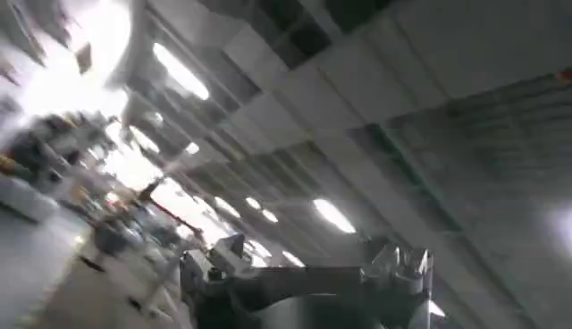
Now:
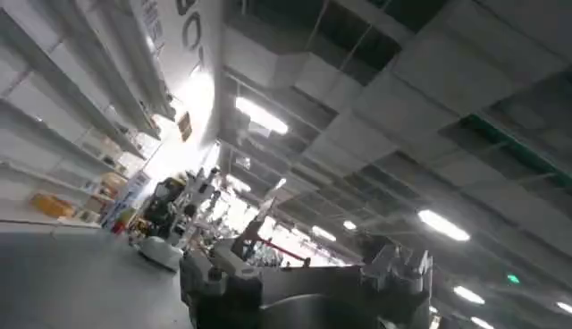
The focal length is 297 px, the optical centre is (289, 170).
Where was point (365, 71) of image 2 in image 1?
[293, 56]
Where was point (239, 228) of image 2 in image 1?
[133, 187]
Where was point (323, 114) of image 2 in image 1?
[246, 88]
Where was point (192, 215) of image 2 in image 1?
[74, 162]
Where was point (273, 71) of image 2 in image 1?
[203, 27]
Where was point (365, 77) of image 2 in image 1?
[293, 61]
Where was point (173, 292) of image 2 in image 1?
[29, 247]
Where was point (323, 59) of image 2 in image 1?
[257, 32]
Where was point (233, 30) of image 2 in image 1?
out of view
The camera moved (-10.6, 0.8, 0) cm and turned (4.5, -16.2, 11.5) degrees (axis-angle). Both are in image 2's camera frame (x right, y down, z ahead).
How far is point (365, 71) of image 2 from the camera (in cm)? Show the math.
In image 1: (293, 56)
Lens distortion: small
Without the rotation = (293, 56) rotated by (-4.5, 16.2, -11.5) degrees = (357, 72)
Shift in x = 357 − 365 = -8 px, too small to triangulate
Depth ≈ 470.0 cm
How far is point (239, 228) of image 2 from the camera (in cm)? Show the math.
In image 1: (133, 187)
Lens distortion: small
Without the rotation = (133, 187) rotated by (-4.5, 16.2, -11.5) degrees = (235, 228)
Shift in x = 235 − 239 = -4 px, too small to triangulate
Depth ≈ 977.4 cm
